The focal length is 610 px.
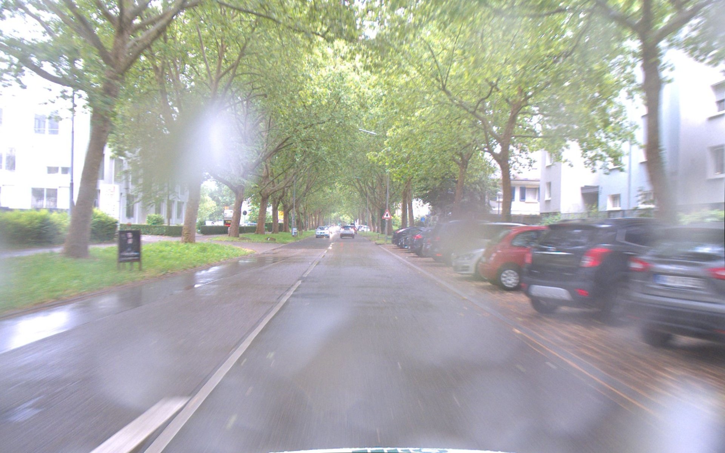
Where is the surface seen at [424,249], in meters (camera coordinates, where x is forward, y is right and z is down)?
(27.60, 2.53, 1.15)

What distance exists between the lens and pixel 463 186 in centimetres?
5364

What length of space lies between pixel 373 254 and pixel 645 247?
146ft

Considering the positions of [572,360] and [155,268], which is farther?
[155,268]

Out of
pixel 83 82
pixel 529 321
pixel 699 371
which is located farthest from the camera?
pixel 83 82

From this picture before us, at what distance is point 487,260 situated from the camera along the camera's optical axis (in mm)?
15356

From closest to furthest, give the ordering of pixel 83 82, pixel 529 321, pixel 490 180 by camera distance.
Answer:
pixel 529 321
pixel 83 82
pixel 490 180

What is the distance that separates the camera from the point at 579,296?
9.49m

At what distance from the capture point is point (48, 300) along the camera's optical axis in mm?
12164

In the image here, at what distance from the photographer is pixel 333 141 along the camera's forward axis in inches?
1864

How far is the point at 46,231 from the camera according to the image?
27620 millimetres

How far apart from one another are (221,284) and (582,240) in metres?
10.3

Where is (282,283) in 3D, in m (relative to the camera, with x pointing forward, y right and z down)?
(17.04, -2.41, 1.61)

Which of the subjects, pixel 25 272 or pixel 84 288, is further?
pixel 25 272

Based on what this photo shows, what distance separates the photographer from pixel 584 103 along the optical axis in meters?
21.4

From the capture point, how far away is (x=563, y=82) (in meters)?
21.2

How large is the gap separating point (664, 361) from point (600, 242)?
275 cm

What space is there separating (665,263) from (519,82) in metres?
13.2

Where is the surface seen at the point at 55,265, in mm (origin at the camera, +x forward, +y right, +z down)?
(18722, -9604, 1244)

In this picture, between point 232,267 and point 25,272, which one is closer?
point 25,272

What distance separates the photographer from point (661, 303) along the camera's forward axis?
7.08m

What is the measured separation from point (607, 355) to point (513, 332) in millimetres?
1848

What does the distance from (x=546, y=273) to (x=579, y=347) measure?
2216 millimetres
